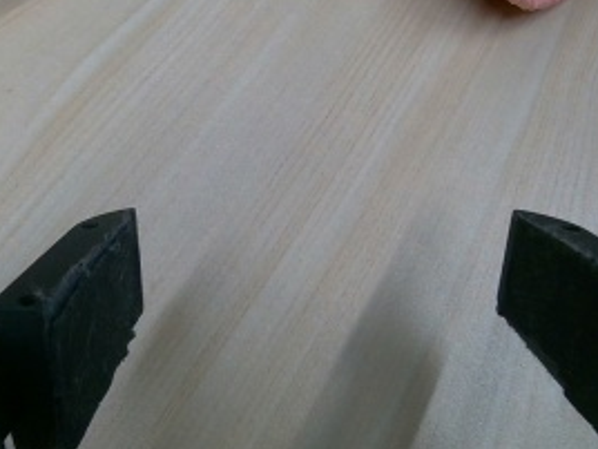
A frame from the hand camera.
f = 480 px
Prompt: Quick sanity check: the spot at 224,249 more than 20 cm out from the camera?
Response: no

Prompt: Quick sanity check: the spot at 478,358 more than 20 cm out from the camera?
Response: no

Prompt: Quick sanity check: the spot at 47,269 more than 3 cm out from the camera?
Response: yes

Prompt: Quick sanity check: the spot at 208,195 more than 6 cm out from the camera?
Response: yes

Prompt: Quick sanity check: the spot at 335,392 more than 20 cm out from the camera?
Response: no

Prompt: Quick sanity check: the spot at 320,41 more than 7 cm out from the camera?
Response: yes

